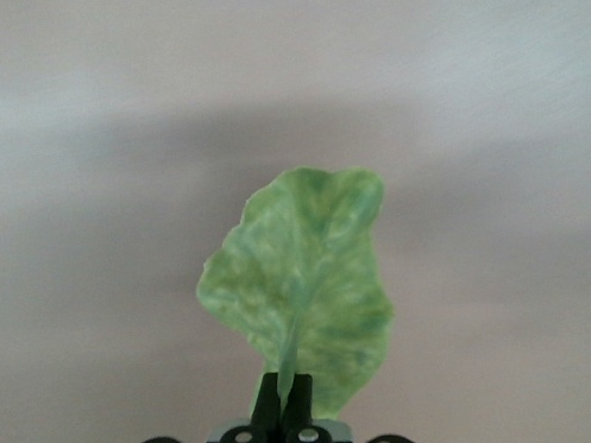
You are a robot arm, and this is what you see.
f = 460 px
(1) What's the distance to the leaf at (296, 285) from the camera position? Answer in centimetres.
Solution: 15.7
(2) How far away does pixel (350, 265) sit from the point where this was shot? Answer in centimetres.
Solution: 15.9
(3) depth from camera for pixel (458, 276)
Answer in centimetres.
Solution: 28.1
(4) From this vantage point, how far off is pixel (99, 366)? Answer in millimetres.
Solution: 338
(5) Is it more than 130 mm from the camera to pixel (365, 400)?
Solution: Yes
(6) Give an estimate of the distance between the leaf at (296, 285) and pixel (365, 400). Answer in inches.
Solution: 7.5
